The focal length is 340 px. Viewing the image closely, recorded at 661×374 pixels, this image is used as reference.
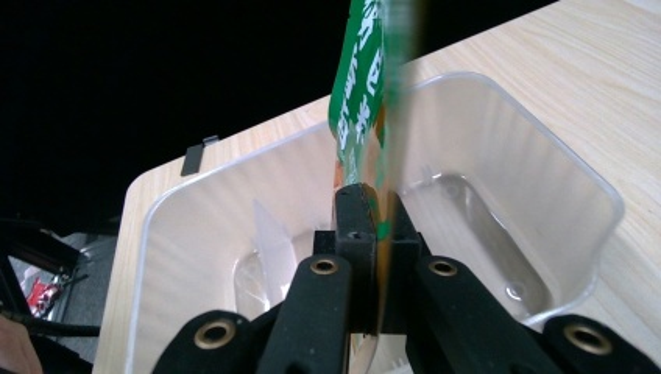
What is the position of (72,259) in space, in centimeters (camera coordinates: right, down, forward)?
(-95.0, 26.8, 124.0)

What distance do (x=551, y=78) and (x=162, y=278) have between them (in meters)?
0.364

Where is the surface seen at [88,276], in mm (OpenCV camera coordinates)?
(-871, 323, 1209)

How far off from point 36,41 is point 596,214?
922 mm

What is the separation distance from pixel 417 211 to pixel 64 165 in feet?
3.380

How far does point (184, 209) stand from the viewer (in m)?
0.234

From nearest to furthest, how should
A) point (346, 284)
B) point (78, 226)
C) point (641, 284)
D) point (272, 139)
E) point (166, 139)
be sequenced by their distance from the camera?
point (346, 284)
point (641, 284)
point (272, 139)
point (166, 139)
point (78, 226)

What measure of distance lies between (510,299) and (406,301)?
177 millimetres

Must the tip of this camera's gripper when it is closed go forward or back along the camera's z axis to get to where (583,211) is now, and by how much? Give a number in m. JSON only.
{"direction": "forward", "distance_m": 0.053}

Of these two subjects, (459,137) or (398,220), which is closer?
(398,220)

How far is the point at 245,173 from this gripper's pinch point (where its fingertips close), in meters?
0.139

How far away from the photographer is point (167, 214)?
0.226 metres

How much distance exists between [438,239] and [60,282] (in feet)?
4.751

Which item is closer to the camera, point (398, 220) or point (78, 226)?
point (398, 220)

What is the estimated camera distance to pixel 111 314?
29.5 cm

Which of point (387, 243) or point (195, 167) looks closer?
point (387, 243)

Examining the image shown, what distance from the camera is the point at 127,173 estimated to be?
3.195 feet

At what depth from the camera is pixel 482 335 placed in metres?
0.051

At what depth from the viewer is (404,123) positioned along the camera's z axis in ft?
0.729

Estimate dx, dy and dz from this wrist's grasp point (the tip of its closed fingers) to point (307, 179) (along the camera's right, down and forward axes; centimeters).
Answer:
(-2.5, -1.2, 14.0)

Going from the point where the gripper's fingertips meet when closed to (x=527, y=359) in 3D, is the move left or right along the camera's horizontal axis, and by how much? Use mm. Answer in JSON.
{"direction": "right", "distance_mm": 19}

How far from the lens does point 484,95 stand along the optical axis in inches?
8.36

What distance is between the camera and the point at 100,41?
68.4cm

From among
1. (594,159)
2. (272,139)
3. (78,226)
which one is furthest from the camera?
(78,226)

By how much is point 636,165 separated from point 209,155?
1.280 feet

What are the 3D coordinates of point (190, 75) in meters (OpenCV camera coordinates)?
(-0.317, -0.254, 0.768)

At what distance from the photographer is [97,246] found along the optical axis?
50.45 inches
